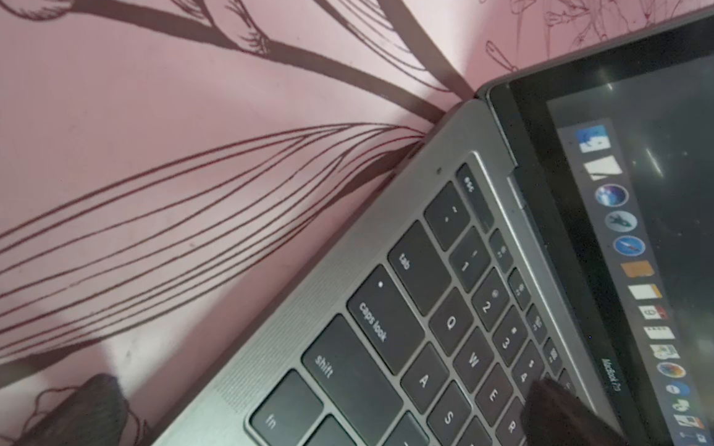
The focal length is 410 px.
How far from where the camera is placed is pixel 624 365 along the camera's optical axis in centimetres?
19.9

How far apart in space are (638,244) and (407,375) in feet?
0.311

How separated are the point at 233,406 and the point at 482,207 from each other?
9.7 centimetres

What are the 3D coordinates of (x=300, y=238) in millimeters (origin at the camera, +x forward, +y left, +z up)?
(119, 17, -4)

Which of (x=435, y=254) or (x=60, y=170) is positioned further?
(x=435, y=254)

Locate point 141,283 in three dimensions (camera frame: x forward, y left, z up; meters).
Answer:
(0.096, 0.050, -0.013)

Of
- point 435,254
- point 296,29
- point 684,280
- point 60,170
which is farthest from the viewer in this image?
point 684,280

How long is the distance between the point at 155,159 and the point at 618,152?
13.8cm

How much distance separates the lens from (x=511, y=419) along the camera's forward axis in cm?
17.3

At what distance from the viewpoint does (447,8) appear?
138 mm

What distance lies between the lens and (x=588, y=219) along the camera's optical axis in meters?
0.160

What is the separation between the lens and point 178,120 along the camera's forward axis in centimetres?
9.4

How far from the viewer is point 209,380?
4.08 inches

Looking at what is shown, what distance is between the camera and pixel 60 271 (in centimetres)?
8.5

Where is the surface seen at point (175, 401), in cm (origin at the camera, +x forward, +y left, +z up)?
(10.6, 4.5, -4.0)

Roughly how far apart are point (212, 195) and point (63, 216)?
0.032m

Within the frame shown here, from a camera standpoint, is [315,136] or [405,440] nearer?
[315,136]

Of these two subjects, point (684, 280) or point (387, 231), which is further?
point (684, 280)

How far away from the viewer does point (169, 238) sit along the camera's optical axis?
98mm

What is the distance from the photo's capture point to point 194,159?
0.098m

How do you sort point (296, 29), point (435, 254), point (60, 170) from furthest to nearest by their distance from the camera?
1. point (435, 254)
2. point (296, 29)
3. point (60, 170)

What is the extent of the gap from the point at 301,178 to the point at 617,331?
0.502 feet
